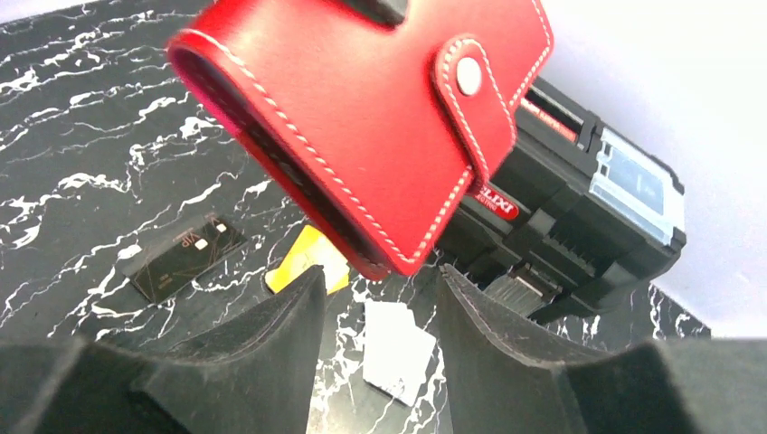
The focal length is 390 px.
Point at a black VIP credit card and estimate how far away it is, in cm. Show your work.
Position in the image: (187, 252)
Endpoints: (136, 287), (228, 223)
Span in pixels = sqrt((228 - 136)**2 + (287 - 223)**2) = 112 px
Physical span ~ 11.5 cm
Distance from the camera = focal length * physical span / span in pixels = 390 * 11.5 / 112 = 40.0 cm
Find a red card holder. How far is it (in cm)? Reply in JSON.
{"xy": [365, 103], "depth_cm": 8.9}
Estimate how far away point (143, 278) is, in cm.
39.6
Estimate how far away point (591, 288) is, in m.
0.444
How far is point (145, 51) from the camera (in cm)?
55.7
